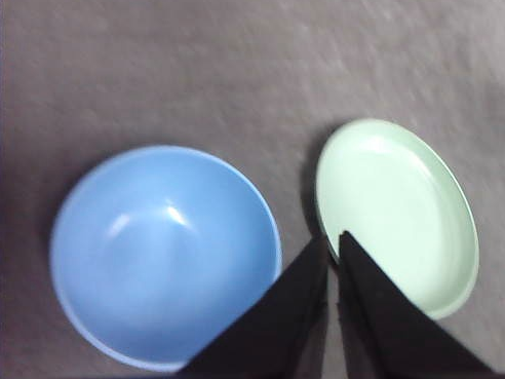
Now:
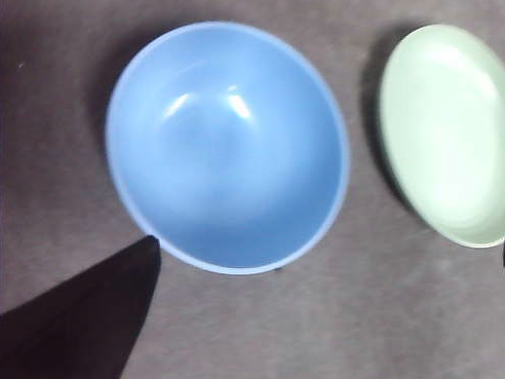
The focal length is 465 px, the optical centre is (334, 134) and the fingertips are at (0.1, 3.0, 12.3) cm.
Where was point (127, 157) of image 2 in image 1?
[72, 279]
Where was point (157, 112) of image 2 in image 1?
[100, 235]
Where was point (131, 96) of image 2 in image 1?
[73, 224]
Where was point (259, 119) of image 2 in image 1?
[197, 227]
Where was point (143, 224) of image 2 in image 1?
[92, 338]
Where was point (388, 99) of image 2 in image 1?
[322, 192]
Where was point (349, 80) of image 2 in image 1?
[289, 179]
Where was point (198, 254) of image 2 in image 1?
[145, 358]
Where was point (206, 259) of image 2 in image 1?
[155, 361]
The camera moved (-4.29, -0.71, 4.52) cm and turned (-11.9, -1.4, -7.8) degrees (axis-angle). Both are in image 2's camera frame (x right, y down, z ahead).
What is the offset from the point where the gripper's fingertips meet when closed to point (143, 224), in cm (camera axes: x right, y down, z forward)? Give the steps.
In image 1: (92, 338)
Lens distortion: small
Without the rotation = (92, 338) rotated by (11.9, 1.4, 7.8) degrees = (102, 199)
Shift in x = 102 - 143 = -41 px
Pixels from centre = 102 - 334 = -232 px
Depth = (focal length · move right - pixels from centre · move ahead) / shift = (465 · (-4.29) - (-232) · 4.52) / (-41) = (-1994.85 - (-1048.64)) / (-41) = -946.21 / (-41) = 23.1 cm
Right of the camera = (x - centre x) · depth / focal length = (143 - 334) · 23.1 / 465 = -9.5 cm
Down from the camera = (y - centre y) · depth / focal length = (224 - 134) · 23.1 / 465 = 4.5 cm
From the fingertips = (right, down, depth) - fingertips = (-9.5, 4.5, 23.1) - (0.1, 3.0, 12.3) = (-9.6, 1.5, 10.8) cm
Between the fingers? no
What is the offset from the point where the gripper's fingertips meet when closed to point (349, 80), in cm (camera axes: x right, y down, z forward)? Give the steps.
In image 1: (289, 179)
Lens distortion: small
Without the rotation = (289, 179) rotated by (11.9, 1.4, 7.8) degrees = (301, 77)
Shift in x = 301 - 349 = -48 px
Pixels from centre = 301 - 334 = -33 px
Depth = (focal length · move right - pixels from centre · move ahead) / shift = (465 · (-4.29) - (-33) · 4.52) / (-48) = (-1994.85 - (-149.16)) / (-48) = -1845.69 / (-48) = 38.5 cm
Right of the camera = (x - centre x) · depth / focal length = (349 - 334) · 38.5 / 465 = 1.2 cm
Down from the camera = (y - centre y) · depth / focal length = (80 - 134) · 38.5 / 465 = -4.5 cm
From the fingertips = (right, down, depth) - fingertips = (1.2, -4.5, 38.5) - (0.1, 3.0, 12.3) = (1.1, -7.5, 26.2) cm
Between the fingers? no
